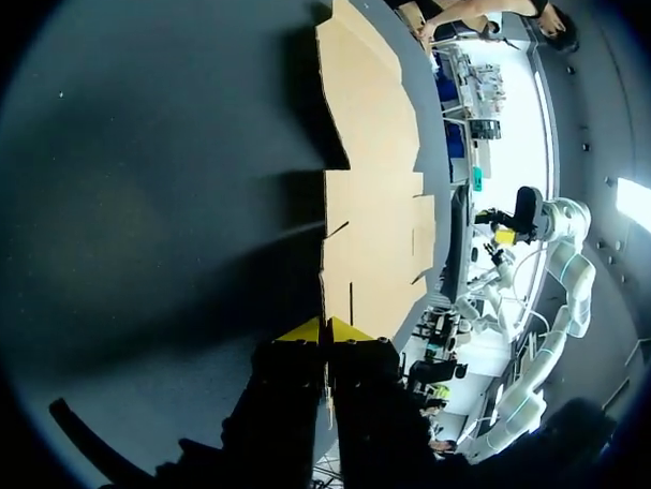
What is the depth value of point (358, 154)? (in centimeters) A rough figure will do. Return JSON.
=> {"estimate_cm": 17}
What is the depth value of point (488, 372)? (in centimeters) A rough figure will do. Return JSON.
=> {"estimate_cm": 437}
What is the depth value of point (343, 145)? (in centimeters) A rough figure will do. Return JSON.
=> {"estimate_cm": 16}
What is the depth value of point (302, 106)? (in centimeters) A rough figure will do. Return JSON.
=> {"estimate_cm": 13}
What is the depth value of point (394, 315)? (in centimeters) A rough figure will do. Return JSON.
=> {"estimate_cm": 27}
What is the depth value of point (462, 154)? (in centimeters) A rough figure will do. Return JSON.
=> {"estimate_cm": 343}
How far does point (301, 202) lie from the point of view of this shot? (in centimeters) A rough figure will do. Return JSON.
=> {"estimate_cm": 14}
